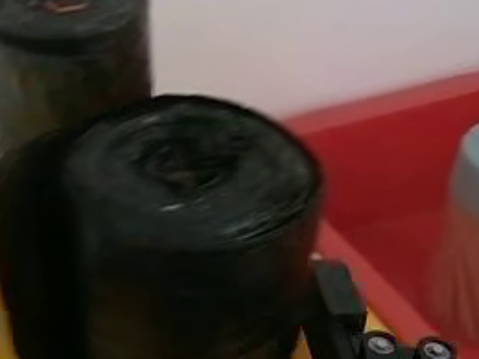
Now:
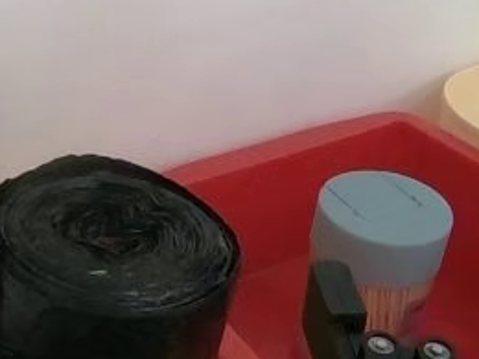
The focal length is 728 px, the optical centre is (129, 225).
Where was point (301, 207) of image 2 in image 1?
[440, 154]
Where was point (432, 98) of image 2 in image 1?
out of view
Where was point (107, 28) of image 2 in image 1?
out of view
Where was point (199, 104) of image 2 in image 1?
[341, 46]
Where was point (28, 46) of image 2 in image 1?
out of view
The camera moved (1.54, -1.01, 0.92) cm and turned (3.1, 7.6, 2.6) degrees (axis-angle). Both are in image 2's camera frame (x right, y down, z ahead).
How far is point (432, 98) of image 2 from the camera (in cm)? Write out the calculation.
In image 1: out of view, so can't triangulate
Depth by eye ≈ 40.9 cm
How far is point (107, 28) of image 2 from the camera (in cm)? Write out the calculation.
In image 1: out of view, so can't triangulate
Depth by eye ≈ 27.4 cm
